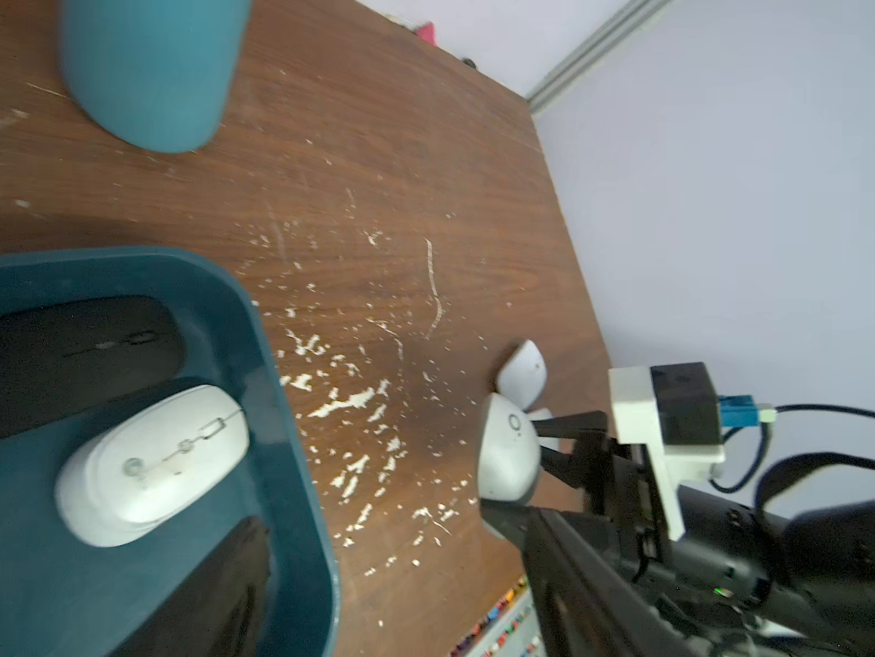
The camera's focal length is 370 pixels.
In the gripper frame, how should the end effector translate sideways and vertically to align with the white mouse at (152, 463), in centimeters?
12.9 cm to the left; 6.5 cm down.

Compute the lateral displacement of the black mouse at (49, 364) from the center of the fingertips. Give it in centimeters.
17.4 cm to the left.

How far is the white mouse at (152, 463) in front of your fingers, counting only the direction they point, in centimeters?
8.4 cm.

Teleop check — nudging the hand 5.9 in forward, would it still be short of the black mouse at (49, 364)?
Nope.

